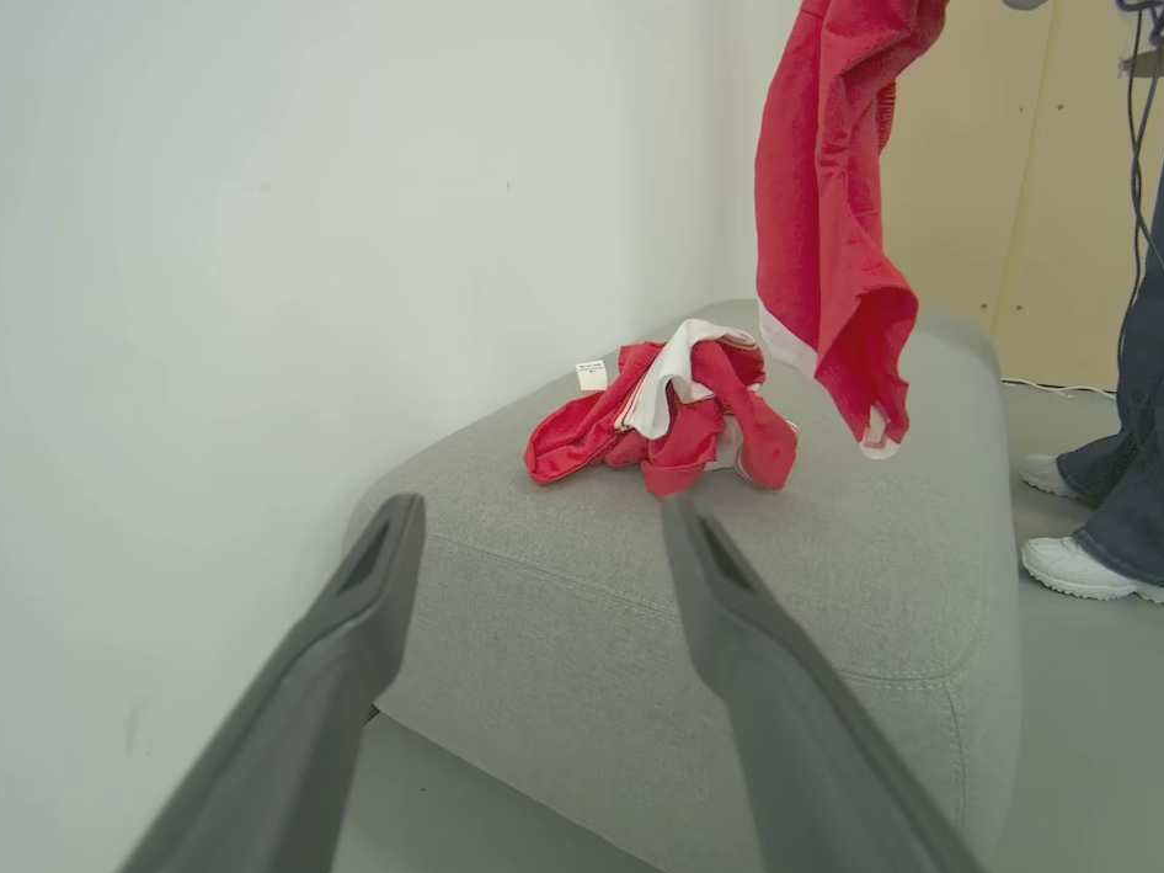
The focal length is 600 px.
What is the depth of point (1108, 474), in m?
0.925
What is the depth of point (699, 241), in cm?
121.9
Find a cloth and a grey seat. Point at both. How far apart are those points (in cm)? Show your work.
Cloth: pixel (722, 432), depth ≈ 44.5 cm
Grey seat: pixel (548, 685), depth ≈ 42.3 cm
Offset across the image ≈ 22.1 cm
Depth offset = 44.5 - 42.3 = 2.2 cm
Straight-line distance = √(offset across the image² + depth offset²) = √(22.1² + 2.2²) = 22.2 cm
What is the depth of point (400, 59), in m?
0.551
